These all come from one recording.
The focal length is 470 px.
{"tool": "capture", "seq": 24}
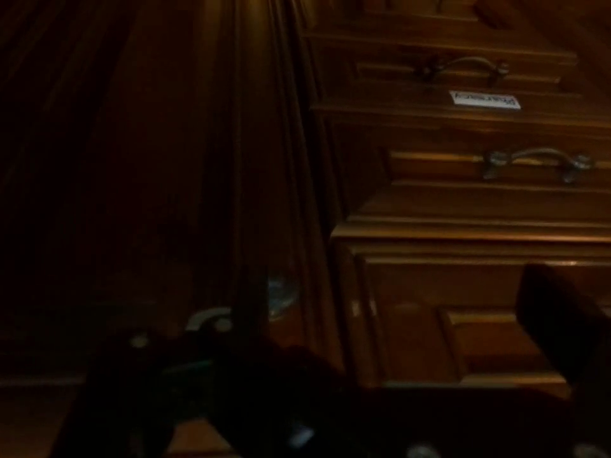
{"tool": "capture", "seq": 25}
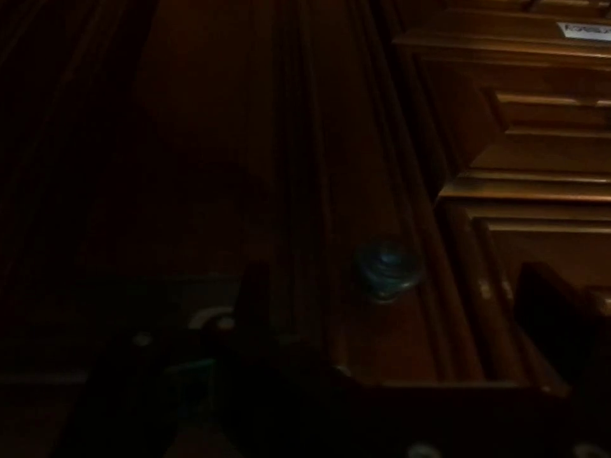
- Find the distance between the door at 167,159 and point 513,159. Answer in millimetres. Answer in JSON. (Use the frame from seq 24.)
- {"estimate_mm": 279}
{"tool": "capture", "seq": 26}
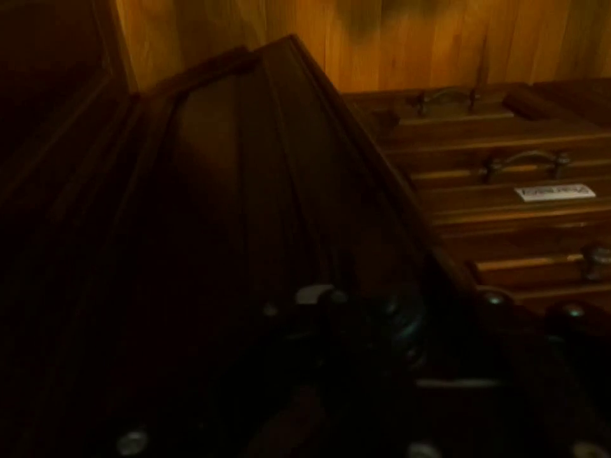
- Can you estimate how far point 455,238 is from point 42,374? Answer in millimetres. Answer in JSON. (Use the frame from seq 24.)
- {"estimate_mm": 262}
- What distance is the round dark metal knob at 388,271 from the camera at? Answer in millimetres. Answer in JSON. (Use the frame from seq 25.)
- {"estimate_mm": 183}
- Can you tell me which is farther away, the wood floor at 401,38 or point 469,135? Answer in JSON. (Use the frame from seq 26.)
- {"estimate": "wood floor at 401,38"}
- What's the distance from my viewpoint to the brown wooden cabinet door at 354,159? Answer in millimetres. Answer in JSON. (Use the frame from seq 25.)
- {"estimate_mm": 266}
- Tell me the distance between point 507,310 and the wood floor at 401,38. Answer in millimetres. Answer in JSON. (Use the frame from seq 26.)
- {"estimate_mm": 813}
